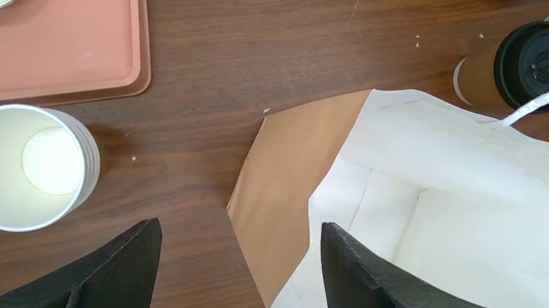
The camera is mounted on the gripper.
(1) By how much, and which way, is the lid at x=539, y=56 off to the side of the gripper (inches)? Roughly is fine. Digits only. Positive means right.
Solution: 11
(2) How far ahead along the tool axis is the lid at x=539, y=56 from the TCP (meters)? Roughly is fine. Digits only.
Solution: 0.24
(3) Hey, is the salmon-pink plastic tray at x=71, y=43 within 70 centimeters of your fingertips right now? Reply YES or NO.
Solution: YES
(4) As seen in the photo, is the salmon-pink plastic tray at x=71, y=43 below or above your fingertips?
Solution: above
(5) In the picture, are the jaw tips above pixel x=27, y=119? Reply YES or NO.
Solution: NO
